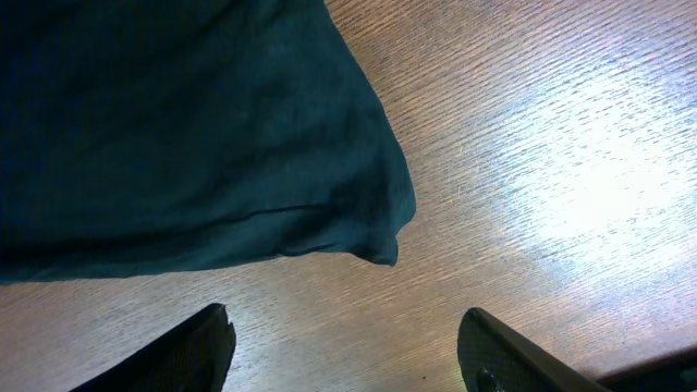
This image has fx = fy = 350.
Measured from the camera, pixel x=660, y=327 sits behind pixel x=395, y=71 by six centimetres.
Measured from the camera, pixel x=314, y=290 sits behind pixel x=570, y=25 by six centimetres.
Measured from the camera, pixel x=308, y=295 sits behind pixel x=404, y=62 by five centimetres.
From where the picture was taken, pixel x=588, y=289 is about twenty-one centimetres away.
A straight line from pixel x=395, y=71 to pixel x=660, y=327 would be twenty-three centimetres long.
